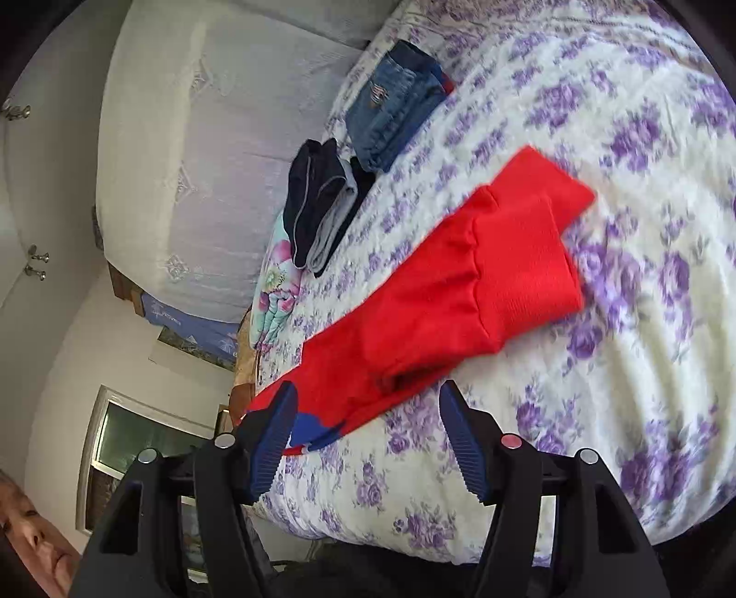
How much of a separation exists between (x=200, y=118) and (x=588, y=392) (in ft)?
3.814

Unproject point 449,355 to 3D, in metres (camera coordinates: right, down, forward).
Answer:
(0.045, 0.023, 0.156)

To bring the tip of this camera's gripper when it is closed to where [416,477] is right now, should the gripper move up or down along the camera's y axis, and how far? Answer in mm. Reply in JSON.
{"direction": "down", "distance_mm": 86}

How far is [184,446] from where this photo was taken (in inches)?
64.15

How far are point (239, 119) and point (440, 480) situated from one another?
1.058m

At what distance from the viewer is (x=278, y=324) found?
916 millimetres

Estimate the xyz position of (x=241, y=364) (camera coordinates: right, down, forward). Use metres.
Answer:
(-0.561, 0.217, 1.131)

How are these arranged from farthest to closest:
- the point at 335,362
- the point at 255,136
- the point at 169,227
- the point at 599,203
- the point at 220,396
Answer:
the point at 220,396, the point at 169,227, the point at 255,136, the point at 335,362, the point at 599,203

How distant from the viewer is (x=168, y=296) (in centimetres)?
130.9

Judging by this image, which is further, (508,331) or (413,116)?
(413,116)

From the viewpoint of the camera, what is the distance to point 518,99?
0.642 ft

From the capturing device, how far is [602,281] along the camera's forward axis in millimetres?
105

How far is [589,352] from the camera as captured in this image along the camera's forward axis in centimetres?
10.5

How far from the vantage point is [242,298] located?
4.606 ft

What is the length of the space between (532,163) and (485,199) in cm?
4.5

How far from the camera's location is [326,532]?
11.46 inches

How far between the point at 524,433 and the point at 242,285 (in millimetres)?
1425

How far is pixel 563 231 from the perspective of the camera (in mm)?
134

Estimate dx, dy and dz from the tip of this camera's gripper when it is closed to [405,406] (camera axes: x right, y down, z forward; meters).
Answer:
(0.028, 0.041, 0.099)

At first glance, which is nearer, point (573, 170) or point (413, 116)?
point (573, 170)

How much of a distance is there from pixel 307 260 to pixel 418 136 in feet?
1.274

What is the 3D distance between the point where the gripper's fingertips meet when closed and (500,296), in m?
0.081

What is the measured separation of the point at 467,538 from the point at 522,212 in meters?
0.203

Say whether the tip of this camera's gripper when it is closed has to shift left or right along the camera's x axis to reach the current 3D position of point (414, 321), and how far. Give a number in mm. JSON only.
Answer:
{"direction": "right", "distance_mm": 26}

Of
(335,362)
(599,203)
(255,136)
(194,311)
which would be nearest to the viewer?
(599,203)

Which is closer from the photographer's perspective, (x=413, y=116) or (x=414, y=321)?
(x=414, y=321)

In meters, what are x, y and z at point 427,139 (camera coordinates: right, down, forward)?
(0.087, -0.269, 0.372)
